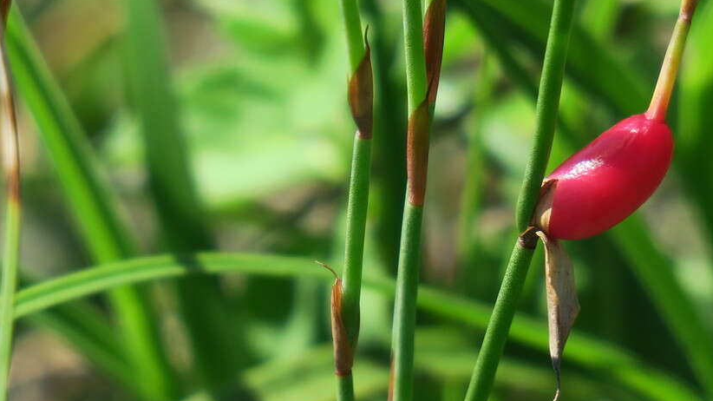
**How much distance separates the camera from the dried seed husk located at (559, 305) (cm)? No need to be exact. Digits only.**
10

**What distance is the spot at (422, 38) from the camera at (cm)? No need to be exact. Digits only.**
10

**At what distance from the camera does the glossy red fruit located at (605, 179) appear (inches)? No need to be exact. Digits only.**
4

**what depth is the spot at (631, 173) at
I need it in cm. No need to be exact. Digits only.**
10

